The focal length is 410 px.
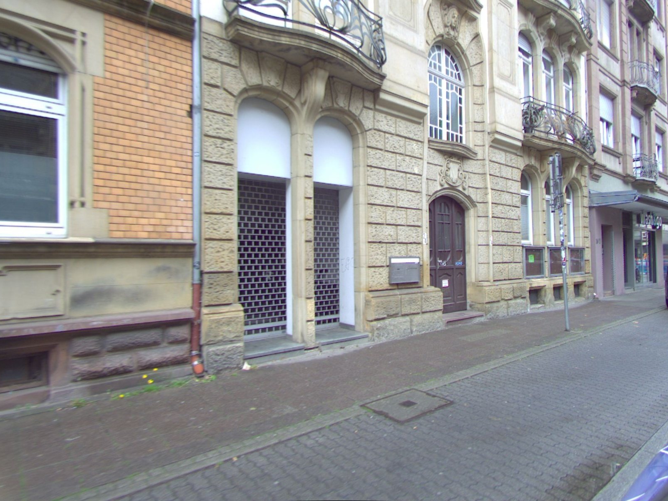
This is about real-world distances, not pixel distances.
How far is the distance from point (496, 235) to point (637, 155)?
12.3 metres

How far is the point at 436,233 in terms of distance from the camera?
28.3 ft

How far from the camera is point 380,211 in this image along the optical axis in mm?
7082

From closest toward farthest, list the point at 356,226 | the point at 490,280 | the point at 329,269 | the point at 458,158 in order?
1. the point at 356,226
2. the point at 329,269
3. the point at 458,158
4. the point at 490,280

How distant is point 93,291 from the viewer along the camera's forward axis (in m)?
4.40

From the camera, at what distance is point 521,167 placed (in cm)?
1035

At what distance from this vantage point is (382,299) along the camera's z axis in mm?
6917

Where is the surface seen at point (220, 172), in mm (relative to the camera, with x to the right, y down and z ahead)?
(-1436, -955, 5271)

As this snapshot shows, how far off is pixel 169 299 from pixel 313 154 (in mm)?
3063

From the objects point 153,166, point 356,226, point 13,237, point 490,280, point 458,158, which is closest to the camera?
point 13,237

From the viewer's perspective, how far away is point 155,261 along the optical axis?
189 inches

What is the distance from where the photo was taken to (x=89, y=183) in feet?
14.5

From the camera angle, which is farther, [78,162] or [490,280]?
[490,280]

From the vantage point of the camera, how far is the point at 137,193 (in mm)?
4709

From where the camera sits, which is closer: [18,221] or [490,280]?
[18,221]

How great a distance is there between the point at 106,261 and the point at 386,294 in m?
4.25

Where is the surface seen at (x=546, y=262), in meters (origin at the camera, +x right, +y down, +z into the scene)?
(5.74, 0.32, 11.07)

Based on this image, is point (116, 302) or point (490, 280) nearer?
point (116, 302)

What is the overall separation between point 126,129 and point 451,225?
6.66m

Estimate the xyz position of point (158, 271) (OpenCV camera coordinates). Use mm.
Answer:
(-2023, 231, 4826)

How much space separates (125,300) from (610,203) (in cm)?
1392

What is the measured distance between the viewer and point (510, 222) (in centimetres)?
992

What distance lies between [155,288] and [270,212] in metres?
2.30
